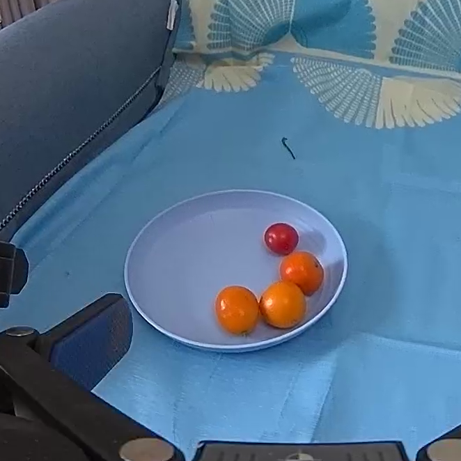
As for the red tomato at [281, 238] and the orange at [281, 303], the farther away is the red tomato.
In reality, the orange at [281, 303] is 4 cm wide.
The pale blue plate sits 49 cm from the camera.
